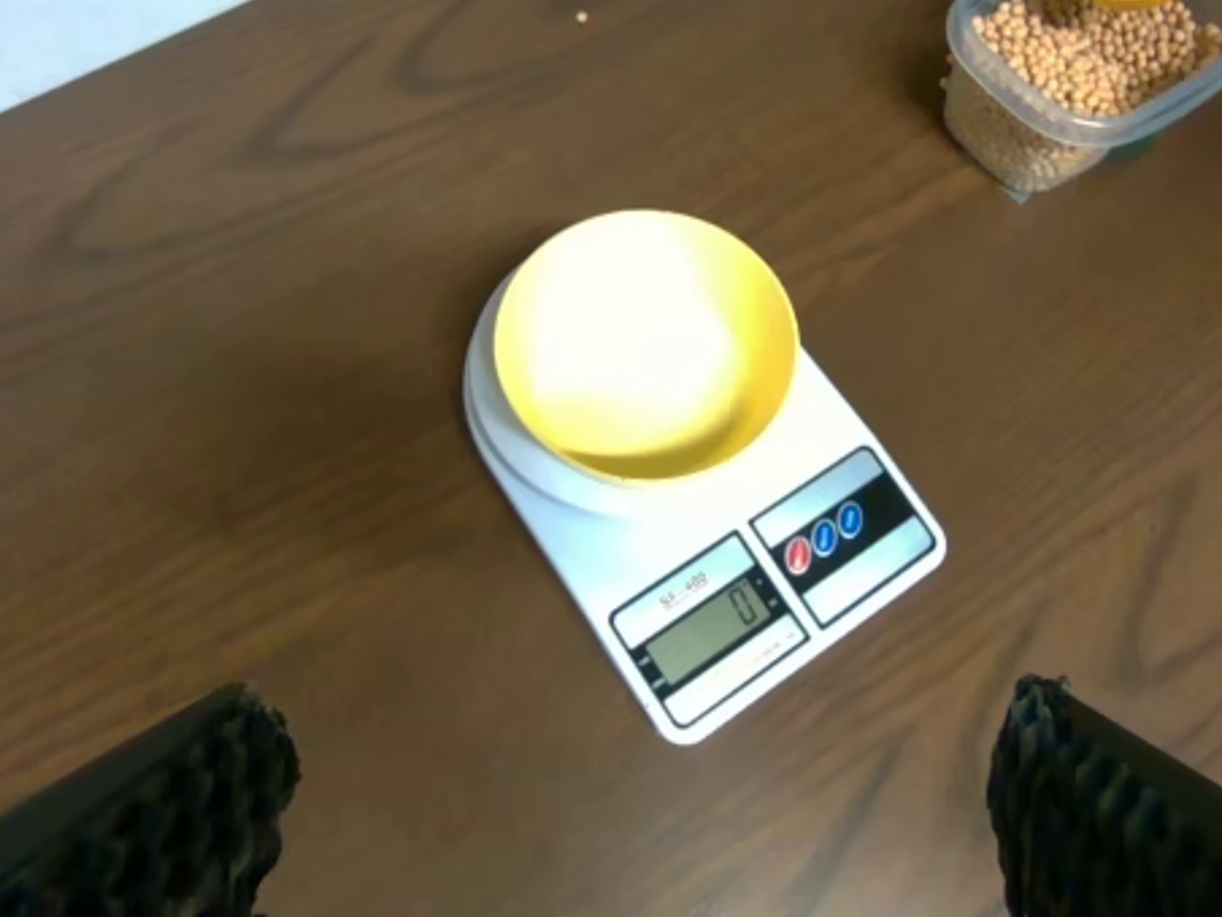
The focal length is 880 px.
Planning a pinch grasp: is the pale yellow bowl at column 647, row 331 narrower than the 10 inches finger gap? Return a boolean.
true

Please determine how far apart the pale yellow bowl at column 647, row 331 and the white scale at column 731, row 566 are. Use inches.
Close to 4.3 inches.

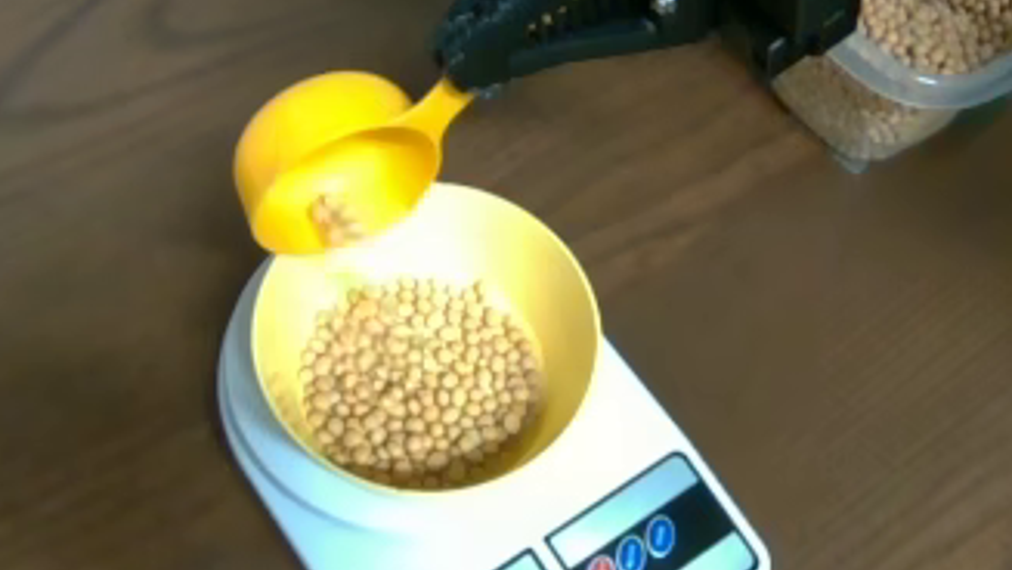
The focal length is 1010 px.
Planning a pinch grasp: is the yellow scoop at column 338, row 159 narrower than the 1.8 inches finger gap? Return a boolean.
false

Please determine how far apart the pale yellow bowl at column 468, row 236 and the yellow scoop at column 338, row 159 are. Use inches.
Close to 3.5 inches.

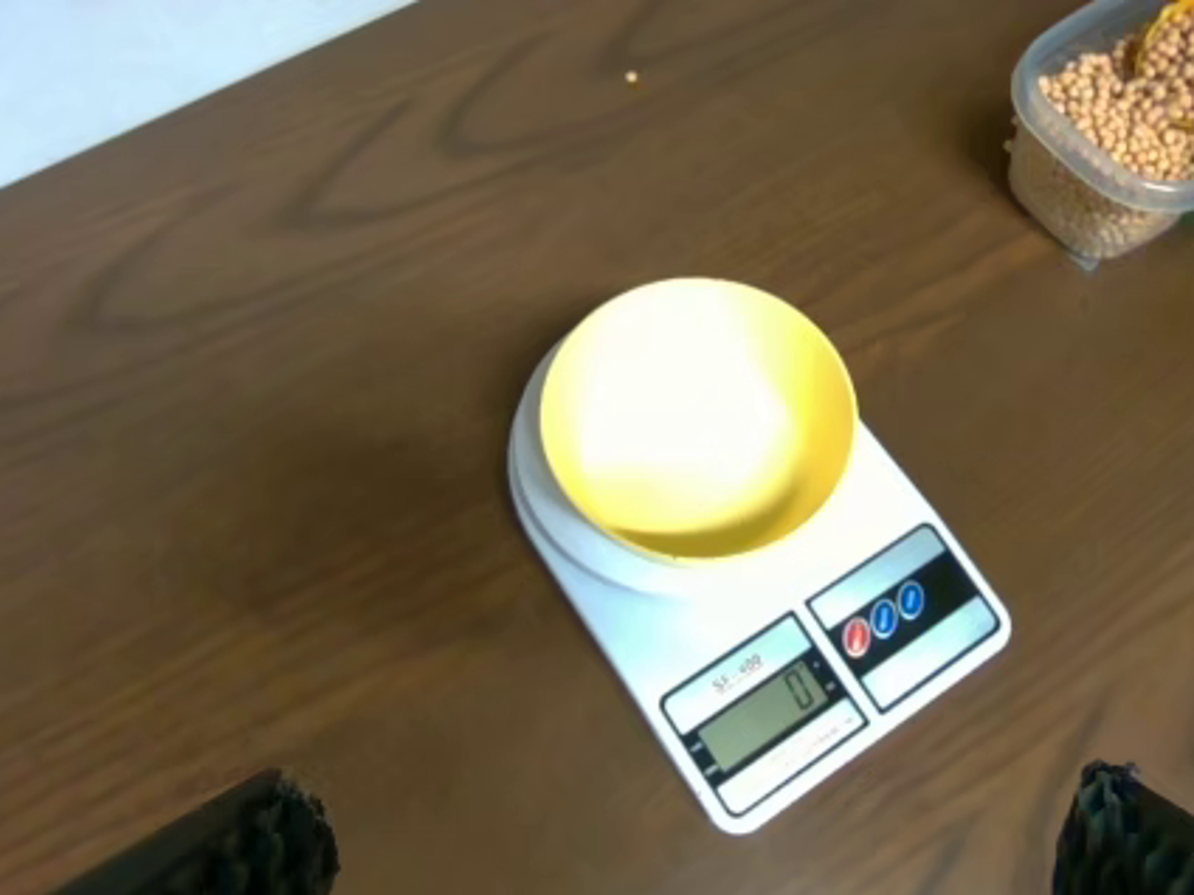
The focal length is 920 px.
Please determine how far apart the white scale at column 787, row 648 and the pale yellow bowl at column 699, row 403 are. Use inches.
Close to 4.3 inches.

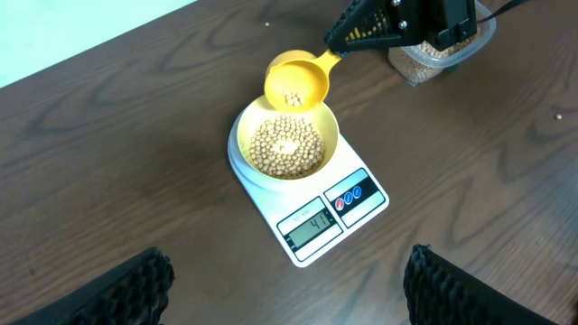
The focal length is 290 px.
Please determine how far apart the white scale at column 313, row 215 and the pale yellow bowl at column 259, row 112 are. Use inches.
Close to 5.8 inches.

